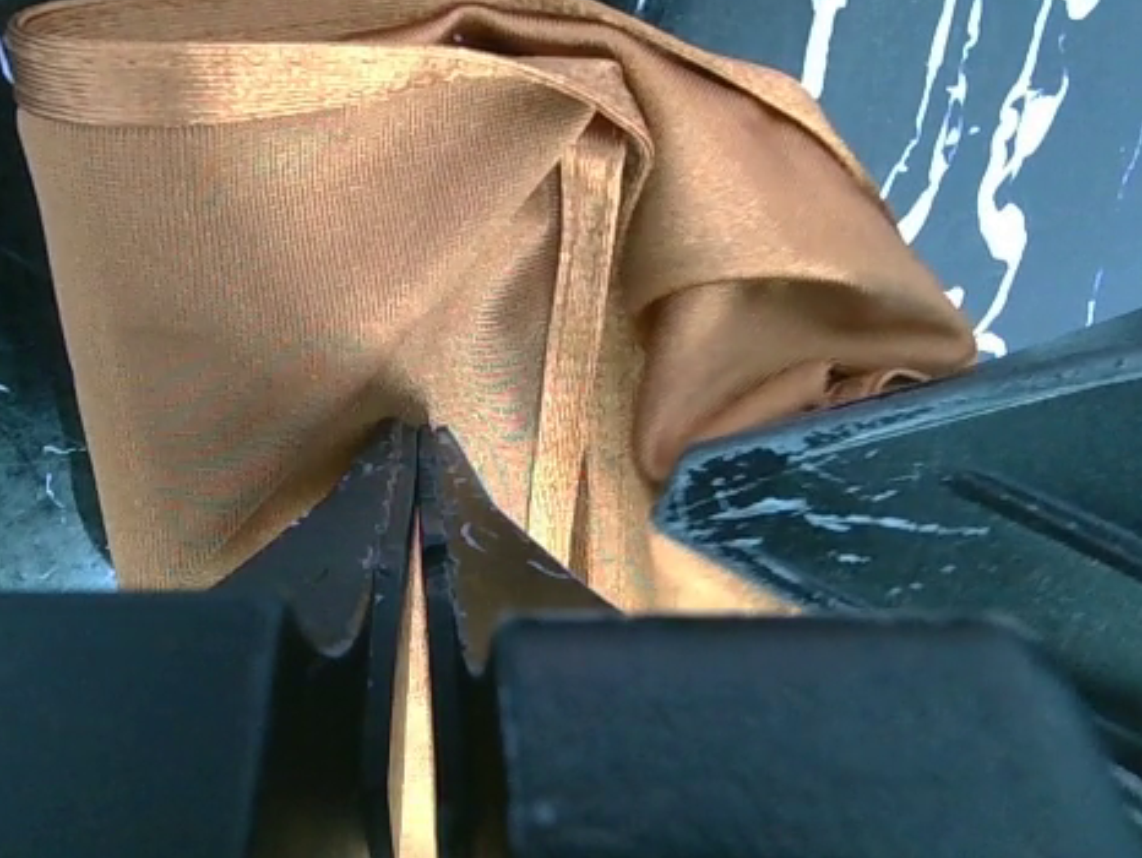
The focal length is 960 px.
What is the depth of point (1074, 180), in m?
0.235
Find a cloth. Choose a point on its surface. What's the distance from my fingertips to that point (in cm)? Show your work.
Where the fingertips would meet: at (420, 446), depth ≈ 14.9 cm
Cloth: at (464, 202), depth ≈ 12.5 cm
Forward = object depth - fingertip depth = 12.5 - 14.9 = -2.4 cm
Right of the fingertips ≈ 0.6 cm
Down from the fingertips ≈ -3.5 cm
Straight-line distance = √(forward² + right² + down²) = √((-2.4)² + 0.6² + (-3.5)²) = 4.3 cm
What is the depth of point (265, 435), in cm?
12.7
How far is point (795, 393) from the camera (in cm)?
13.3
